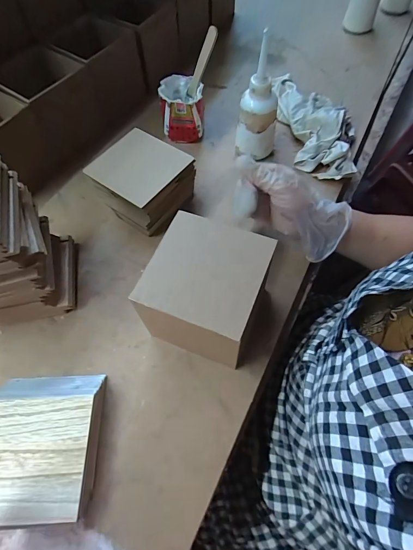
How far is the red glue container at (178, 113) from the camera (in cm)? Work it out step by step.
Edge pixels: (180, 74), (180, 143)
True span: about 11.6 cm
Apparent span = 143 - 74 = 69 px
Focal length: about 320 px
Distance from the camera = focal length * true span / apparent span = 320 * 11.6 / 69 = 53.8 cm
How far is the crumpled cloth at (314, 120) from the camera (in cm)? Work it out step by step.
Edge pixels: (289, 74), (327, 180)
True span: about 18.8 cm
Apparent span = sqrt((327 - 289)^2 + (180 - 74)^2) = 113 px
Distance from the camera = focal length * true span / apparent span = 320 * 18.8 / 113 = 53.2 cm
